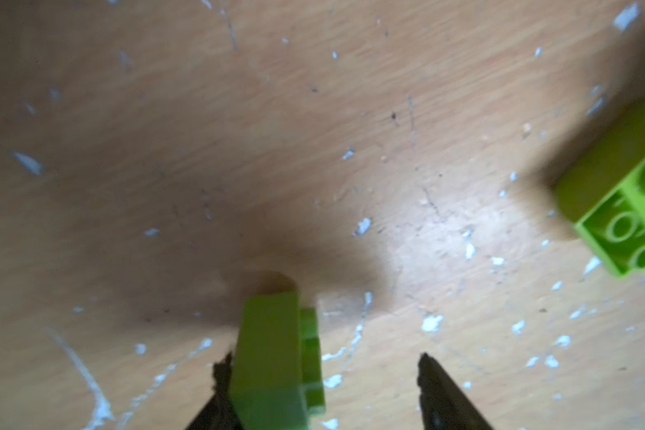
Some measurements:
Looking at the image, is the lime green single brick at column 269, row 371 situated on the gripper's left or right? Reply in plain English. The answer is left.
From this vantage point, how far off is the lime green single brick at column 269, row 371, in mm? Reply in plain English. That's 74 millimeters.
